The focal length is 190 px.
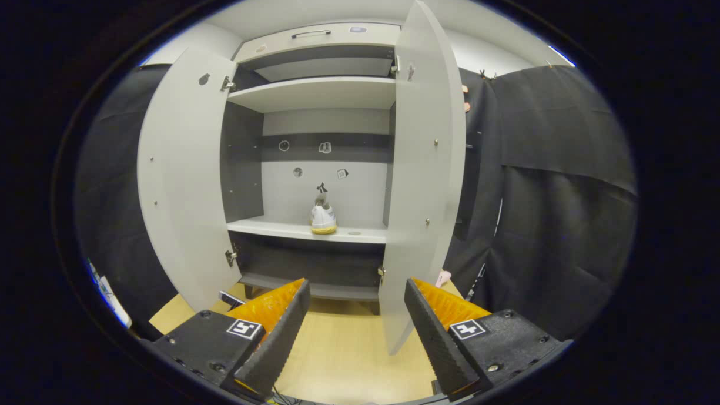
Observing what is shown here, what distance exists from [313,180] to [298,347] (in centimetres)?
64.5

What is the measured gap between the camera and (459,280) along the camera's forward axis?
3.484 feet

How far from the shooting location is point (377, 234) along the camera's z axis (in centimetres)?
52.5

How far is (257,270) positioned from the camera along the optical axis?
57.7 cm

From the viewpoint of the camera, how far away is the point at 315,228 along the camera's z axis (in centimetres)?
48.1

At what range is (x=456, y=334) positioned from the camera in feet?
0.191

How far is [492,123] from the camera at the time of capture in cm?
79.8

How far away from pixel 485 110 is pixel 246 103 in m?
1.180

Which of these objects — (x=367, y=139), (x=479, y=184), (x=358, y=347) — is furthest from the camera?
(x=479, y=184)

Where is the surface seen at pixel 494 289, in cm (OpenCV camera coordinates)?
(85.7, 60.5, 83.8)

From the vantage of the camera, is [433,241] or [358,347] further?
[358,347]

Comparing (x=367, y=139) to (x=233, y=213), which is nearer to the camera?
(x=233, y=213)

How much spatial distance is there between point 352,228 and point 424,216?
396 mm

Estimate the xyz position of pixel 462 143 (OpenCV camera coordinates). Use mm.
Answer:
(100, -66, 157)

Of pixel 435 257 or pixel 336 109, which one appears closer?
pixel 435 257

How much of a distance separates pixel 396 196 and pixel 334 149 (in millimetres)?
389

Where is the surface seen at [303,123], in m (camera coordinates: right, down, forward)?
(-0.214, -0.347, 0.647)

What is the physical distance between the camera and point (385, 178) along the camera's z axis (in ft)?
2.282

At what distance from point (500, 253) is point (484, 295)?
0.380 metres

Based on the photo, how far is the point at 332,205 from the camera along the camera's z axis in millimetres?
724

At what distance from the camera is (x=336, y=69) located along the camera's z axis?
527 mm

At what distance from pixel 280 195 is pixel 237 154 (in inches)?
10.63

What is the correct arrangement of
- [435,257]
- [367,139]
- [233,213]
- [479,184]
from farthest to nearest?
[479,184] > [367,139] > [233,213] > [435,257]
